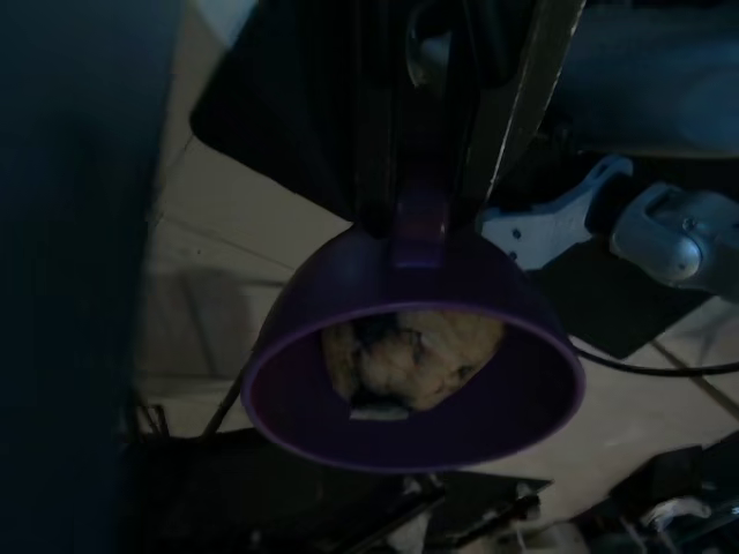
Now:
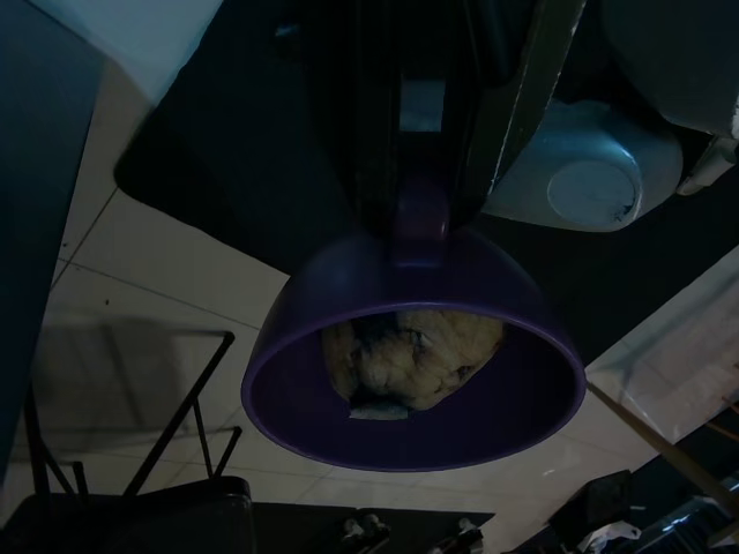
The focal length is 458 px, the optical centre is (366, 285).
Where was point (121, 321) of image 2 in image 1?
[197, 271]
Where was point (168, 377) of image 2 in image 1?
[239, 328]
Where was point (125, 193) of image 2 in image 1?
[200, 140]
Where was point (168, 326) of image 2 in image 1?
[239, 276]
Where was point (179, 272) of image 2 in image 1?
[250, 223]
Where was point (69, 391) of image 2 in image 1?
[151, 338]
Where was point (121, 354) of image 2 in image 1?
[197, 304]
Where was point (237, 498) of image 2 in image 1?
hidden
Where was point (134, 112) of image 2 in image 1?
[208, 57]
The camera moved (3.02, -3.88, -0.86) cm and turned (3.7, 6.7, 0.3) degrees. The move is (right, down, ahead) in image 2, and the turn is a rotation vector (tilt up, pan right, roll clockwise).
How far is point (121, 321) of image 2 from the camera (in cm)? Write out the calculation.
In image 1: (197, 271)
Lens distortion: small
Corrected for the turn = (197, 271) rotated by (-3.7, -6.7, -0.3) degrees = (133, 302)
Parallax in y = 302 - 321 = -19 px
Pixels from centre = 302 - 285 = 17 px
Depth = (focal length * move down - pixels from centre * move ahead) / parallax = (458 * (-3.88) - 17 * (-0.86)) / (-19) = (-1777.04 - (-14.62)) / (-19) = -1762.42 / (-19) = 92.8 cm
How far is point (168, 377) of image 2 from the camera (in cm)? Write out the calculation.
In image 1: (239, 328)
Lens distortion: small
Corrected for the turn = (239, 328) rotated by (-3.7, -6.7, -0.3) degrees = (178, 361)
Parallax in y = 361 - 377 = -16 px
Pixels from centre = 361 - 285 = 76 px
Depth = (focal length * move down - pixels from centre * move ahead) / parallax = (458 * (-3.88) - 76 * (-0.86)) / (-16) = (-1777.04 - (-65.36)) / (-16) = -1711.68 / (-16) = 107.0 cm
